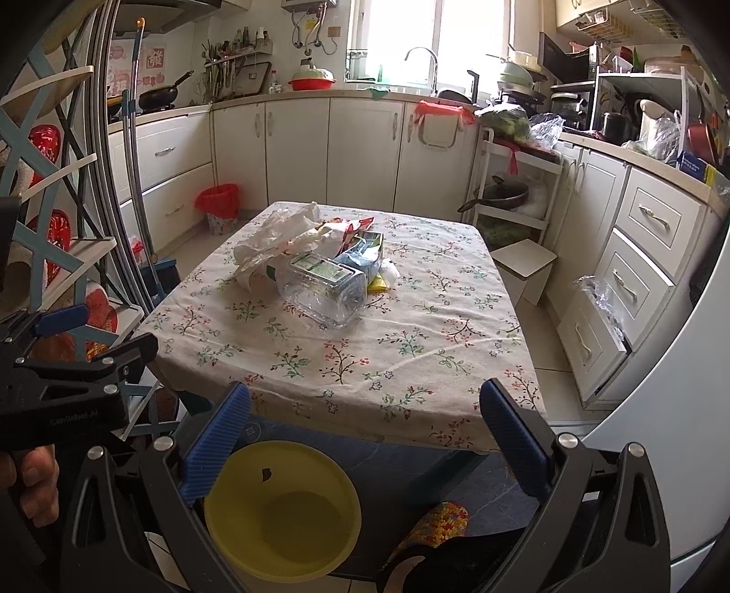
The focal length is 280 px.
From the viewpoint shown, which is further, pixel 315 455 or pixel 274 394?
pixel 315 455

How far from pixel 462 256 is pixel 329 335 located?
30.4cm

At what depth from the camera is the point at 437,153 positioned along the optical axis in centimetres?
118.4

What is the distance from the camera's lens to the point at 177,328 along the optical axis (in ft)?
0.952

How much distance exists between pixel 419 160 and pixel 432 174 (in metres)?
0.092

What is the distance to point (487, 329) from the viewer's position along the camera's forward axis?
1.088ft

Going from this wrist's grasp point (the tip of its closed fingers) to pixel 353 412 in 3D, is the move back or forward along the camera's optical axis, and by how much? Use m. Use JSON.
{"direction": "forward", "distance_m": 0.111}

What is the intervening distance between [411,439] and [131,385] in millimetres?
553

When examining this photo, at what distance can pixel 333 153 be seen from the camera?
1.286m

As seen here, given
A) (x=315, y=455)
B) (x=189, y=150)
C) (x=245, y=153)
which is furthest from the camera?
(x=245, y=153)

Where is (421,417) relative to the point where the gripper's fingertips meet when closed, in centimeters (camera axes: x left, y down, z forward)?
(-5.0, 6.4, 10.7)

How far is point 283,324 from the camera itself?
31.9 cm

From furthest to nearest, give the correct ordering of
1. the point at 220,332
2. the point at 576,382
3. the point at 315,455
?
1. the point at 576,382
2. the point at 315,455
3. the point at 220,332

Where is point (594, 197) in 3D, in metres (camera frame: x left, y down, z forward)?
(-0.812, -0.383, 0.689)

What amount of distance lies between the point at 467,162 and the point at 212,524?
152.7 cm

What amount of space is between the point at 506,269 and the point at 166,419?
1.093 meters

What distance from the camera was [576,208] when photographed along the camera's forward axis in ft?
2.666

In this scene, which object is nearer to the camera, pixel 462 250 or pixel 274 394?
pixel 274 394

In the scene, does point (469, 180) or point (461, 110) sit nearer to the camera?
point (461, 110)

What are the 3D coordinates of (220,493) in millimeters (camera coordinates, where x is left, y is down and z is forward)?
(212, 275, 304)

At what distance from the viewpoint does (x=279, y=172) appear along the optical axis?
1385mm

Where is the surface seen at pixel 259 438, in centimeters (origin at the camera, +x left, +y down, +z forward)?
(25.8, 32.5, 60.1)

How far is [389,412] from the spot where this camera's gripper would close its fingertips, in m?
0.126

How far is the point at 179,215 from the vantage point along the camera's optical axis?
1226mm

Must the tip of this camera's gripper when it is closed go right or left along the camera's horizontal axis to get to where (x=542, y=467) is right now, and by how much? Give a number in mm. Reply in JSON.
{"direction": "right", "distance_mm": 49}

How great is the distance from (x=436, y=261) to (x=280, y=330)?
0.941 feet

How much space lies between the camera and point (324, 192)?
1429 millimetres
